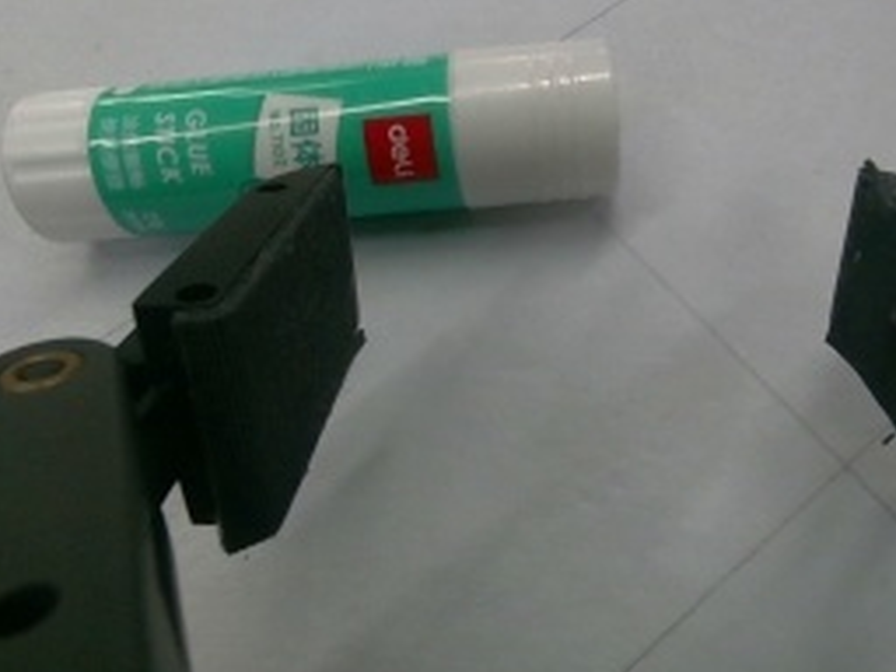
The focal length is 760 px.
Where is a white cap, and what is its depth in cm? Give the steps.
Location: (533, 106)
Opposite edges: (451, 130), (619, 116)
Apparent size = sqrt((619 - 451)**2 + (130 - 116)**2) = 169 px
Actual size ~ 2.7 cm
Depth = focal length * actual size / apparent size = 760 * 2.7 / 169 = 12.1 cm
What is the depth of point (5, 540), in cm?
5.4
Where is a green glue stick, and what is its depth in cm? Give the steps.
Location: (477, 127)
Opposite edges: (4, 169), (614, 116)
Apparent size = sqrt((614 - 4)**2 + (169 - 116)**2) = 612 px
Actual size ~ 9.8 cm
Depth = focal length * actual size / apparent size = 760 * 9.8 / 612 = 12.2 cm
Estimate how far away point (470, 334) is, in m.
0.127
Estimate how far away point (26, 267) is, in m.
0.138
